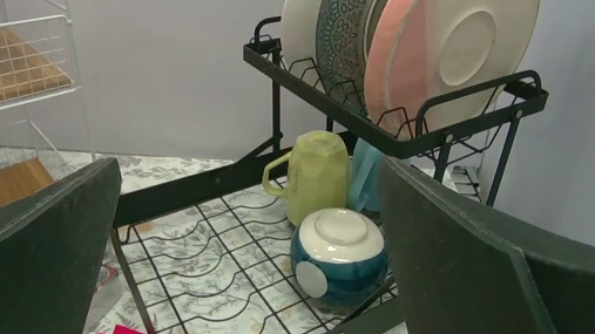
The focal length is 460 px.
> Tell me the along-axis distance from the gripper's tips to the yellow-green mug at pixel [319, 176]. (Unit: mm) Tell me briefly.
Around 217 mm forward.
> Estimate how much forward motion is left before the fingertips draw even with the blue bowl at pixel [340, 258]. (Unit: mm) Tell me briefly.
Around 109 mm forward.
> Compared with the jaws, is the yellow-green mug at pixel [319, 176] on the left or the right? Tell me briefly.
Right!
> For alignment with the blue bowl at pixel [340, 258], what lateral step should the arm take? (Unit: mm) Tell me briefly.
Estimate: 96 mm right.
